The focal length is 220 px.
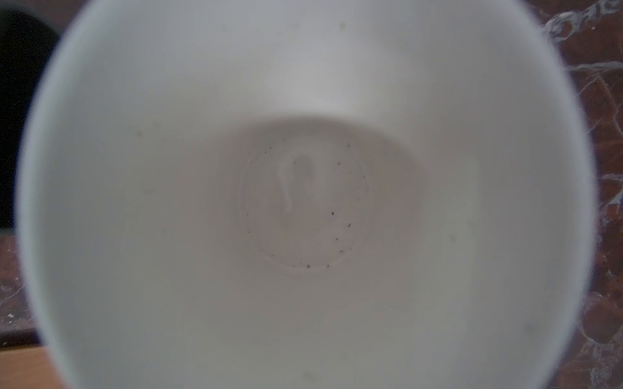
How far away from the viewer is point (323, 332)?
105 millimetres

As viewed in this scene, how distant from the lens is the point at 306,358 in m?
0.072

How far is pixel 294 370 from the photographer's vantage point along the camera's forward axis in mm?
63

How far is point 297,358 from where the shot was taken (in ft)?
0.220

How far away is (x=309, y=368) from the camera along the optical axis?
8.1cm

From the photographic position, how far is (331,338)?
4.00 inches
